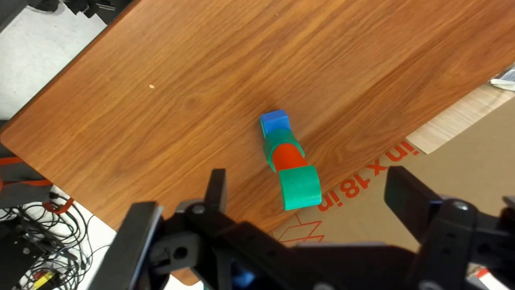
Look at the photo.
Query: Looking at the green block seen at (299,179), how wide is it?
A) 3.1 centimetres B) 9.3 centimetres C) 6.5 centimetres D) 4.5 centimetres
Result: A)
